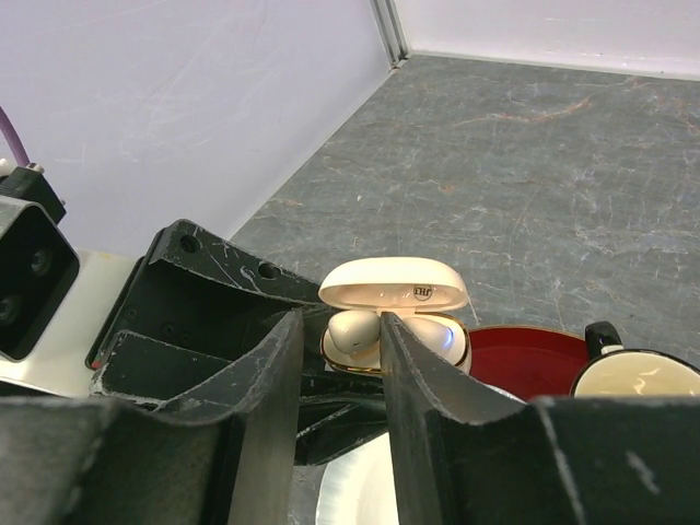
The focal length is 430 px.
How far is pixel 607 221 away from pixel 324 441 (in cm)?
40.9

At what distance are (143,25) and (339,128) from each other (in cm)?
32.2

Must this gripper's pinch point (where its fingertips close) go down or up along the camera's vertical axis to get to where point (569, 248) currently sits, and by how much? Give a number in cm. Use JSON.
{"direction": "up", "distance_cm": 3.6}

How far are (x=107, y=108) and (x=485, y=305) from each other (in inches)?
20.73

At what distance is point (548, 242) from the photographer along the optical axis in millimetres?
459

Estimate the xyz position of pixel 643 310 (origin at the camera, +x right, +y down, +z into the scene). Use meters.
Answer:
(0.268, 0.042, 0.384)

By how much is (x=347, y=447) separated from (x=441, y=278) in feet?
0.282

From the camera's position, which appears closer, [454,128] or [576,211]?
[576,211]

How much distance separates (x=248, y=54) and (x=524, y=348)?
1.871 feet

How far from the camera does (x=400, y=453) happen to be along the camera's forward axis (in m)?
0.108

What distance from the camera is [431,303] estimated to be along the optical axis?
15.3 cm

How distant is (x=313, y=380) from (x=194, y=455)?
108 millimetres

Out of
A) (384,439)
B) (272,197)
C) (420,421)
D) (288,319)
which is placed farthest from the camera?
(272,197)

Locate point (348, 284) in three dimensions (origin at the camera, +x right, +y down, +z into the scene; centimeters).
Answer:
(0.0, 0.8, 15.2)

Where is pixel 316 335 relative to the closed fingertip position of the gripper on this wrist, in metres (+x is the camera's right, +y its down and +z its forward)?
(-0.011, 0.008, 0.021)

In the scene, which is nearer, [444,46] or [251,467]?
[251,467]

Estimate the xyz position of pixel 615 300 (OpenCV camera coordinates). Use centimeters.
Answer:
(25.1, 3.5, 39.8)

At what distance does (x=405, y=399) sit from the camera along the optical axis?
0.097m

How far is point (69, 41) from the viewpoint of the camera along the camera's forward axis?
49.7 centimetres

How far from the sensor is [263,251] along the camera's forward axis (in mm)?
621

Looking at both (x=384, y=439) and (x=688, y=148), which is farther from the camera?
(x=688, y=148)

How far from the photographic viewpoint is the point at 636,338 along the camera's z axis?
1.222 ft

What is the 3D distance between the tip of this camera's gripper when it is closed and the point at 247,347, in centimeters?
5.5

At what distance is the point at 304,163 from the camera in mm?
711

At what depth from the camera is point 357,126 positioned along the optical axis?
0.719 m

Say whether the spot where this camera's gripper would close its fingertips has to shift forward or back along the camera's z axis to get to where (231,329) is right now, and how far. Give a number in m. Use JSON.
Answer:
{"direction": "forward", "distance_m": 0.031}

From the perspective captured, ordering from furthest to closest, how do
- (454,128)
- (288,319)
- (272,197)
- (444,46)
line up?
(444,46) > (272,197) > (454,128) > (288,319)
